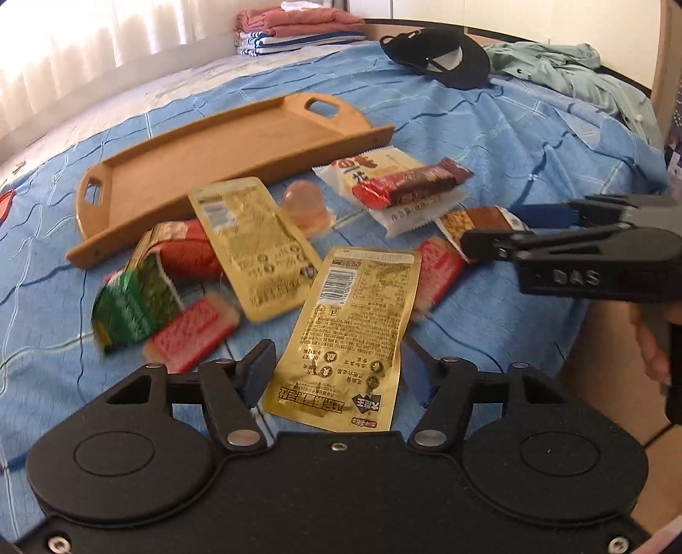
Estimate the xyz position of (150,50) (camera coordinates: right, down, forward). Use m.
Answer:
(-0.913, -1.047, 1.056)

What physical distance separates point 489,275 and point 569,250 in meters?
0.09

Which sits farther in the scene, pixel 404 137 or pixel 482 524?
pixel 404 137

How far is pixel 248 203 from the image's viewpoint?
225 mm

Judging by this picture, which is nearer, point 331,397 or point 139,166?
point 331,397

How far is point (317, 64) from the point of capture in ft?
2.61

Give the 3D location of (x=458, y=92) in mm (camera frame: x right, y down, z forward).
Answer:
(241, -358, 544)

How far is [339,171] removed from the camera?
0.857ft

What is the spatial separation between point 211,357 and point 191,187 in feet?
0.69

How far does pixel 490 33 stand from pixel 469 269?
1.17 metres

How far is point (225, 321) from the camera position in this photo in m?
0.18

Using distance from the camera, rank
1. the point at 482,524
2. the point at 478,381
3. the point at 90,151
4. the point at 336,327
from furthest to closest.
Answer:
the point at 90,151, the point at 336,327, the point at 478,381, the point at 482,524

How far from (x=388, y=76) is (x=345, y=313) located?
648mm

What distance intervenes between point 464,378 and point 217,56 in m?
1.80

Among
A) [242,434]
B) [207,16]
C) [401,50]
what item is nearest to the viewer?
[242,434]

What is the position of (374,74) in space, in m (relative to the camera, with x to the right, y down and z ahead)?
(0.078, -0.437, 0.619)

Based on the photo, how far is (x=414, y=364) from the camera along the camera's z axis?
109 millimetres

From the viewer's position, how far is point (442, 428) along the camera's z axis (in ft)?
0.20

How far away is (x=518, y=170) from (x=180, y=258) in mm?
329

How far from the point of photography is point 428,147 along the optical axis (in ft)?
1.13

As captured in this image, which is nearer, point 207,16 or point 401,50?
point 401,50

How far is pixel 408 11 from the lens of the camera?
102.7cm

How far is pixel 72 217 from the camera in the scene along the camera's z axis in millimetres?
287
